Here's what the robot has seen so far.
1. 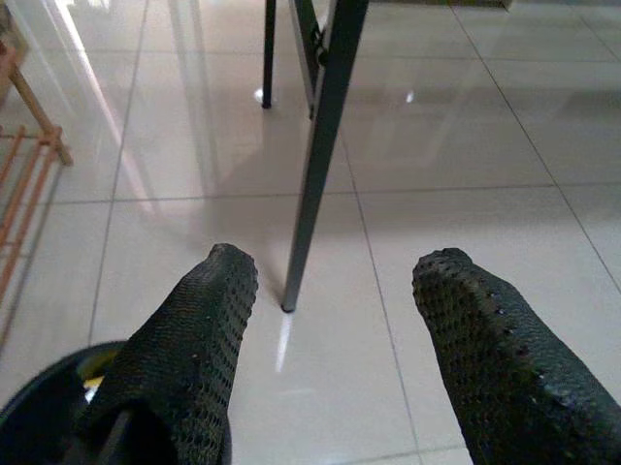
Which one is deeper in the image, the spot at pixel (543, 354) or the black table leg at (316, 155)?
black table leg at (316, 155)

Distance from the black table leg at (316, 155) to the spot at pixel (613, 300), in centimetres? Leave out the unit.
83.1

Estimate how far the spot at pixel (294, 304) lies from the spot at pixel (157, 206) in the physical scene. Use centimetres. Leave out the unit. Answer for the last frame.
39.6

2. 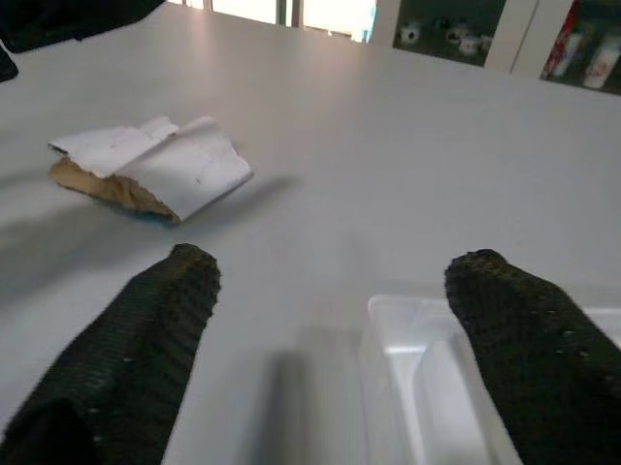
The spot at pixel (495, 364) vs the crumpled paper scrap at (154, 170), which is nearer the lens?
spot at pixel (495, 364)

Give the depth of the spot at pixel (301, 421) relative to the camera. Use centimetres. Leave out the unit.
13.2

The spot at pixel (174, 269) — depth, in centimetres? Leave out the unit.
8.2

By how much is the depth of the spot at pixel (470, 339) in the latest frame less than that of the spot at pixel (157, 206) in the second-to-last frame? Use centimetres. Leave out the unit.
78.2

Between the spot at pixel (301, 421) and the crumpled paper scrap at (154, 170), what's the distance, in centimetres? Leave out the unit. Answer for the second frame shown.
14.9

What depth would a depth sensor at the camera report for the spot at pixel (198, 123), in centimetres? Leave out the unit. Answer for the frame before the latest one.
102.7

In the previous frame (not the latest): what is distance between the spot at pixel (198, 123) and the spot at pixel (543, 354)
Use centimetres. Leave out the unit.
106.2

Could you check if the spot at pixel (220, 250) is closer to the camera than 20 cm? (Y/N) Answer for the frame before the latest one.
Y

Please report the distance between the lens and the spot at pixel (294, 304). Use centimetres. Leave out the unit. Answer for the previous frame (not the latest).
74.2

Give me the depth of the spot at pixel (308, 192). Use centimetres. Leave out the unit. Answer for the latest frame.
23.8

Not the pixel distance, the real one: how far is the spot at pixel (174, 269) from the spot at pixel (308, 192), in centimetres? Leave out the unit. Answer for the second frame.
16.1

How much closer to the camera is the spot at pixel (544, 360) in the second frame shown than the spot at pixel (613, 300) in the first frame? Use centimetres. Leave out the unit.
78.8

